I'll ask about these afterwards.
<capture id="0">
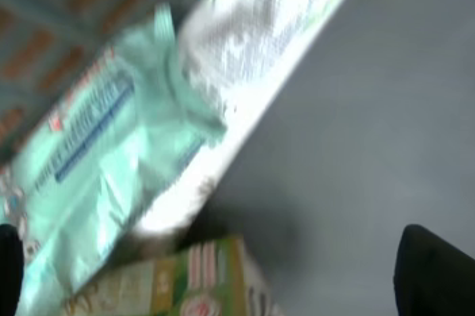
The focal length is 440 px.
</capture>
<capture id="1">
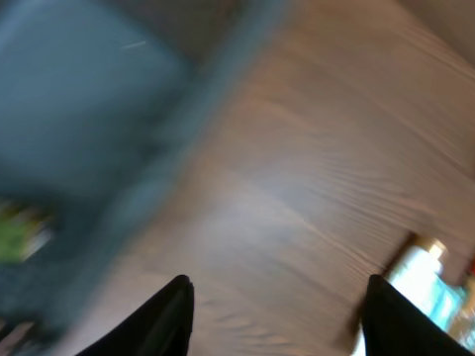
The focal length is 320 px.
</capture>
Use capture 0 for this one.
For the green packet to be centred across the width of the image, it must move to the right.
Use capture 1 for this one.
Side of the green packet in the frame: left.
